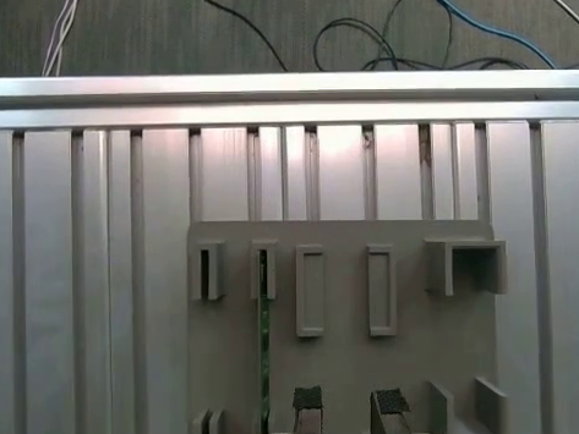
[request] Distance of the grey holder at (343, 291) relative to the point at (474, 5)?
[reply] 112.5 centimetres
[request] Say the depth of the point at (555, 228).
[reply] 33.0 centimetres
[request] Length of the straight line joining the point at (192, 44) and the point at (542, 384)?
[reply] 109.8 centimetres
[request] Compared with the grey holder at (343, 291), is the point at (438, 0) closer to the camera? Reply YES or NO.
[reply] NO
